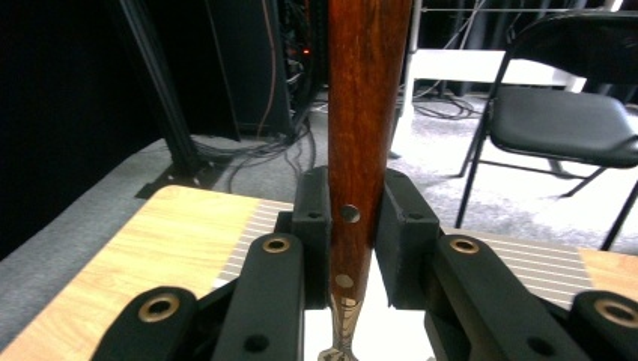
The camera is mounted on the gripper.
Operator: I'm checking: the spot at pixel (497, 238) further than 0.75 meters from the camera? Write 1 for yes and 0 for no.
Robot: 0
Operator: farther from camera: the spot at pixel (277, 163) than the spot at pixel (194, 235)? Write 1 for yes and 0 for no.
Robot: 1
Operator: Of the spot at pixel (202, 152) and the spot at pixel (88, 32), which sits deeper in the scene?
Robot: The spot at pixel (202, 152), I'd say.
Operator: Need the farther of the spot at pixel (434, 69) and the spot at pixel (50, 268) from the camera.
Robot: The spot at pixel (434, 69) is more distant.
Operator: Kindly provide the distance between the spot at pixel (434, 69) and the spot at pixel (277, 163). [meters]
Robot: My estimate is 0.91 meters.
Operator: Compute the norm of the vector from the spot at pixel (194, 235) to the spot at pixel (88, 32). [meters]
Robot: ~1.07 meters
